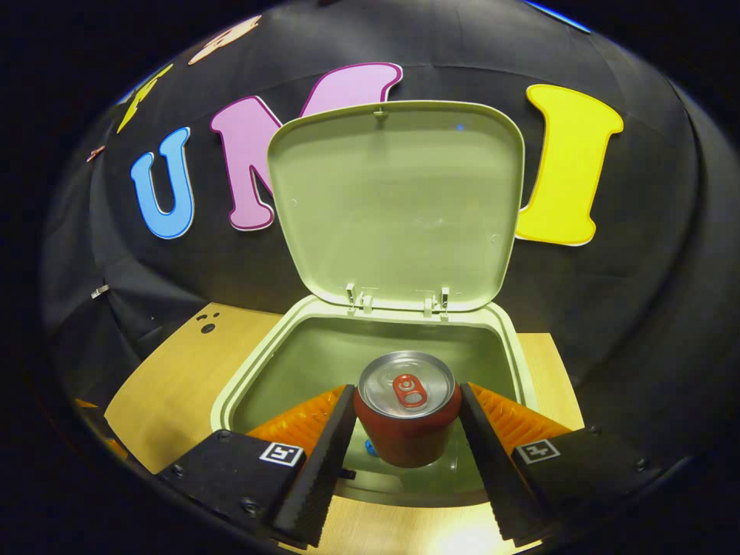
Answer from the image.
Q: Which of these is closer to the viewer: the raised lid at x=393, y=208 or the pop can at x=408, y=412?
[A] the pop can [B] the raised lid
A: A
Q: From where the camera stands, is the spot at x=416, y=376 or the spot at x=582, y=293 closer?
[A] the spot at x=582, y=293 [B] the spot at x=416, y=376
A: B
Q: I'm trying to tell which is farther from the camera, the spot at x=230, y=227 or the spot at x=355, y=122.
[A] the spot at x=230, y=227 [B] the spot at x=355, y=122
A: A
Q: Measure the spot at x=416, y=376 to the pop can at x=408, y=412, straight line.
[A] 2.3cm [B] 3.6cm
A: A
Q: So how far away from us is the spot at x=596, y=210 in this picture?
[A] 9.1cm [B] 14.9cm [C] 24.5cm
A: C
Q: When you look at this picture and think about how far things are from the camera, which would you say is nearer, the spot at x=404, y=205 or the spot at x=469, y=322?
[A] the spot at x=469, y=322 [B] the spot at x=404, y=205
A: B
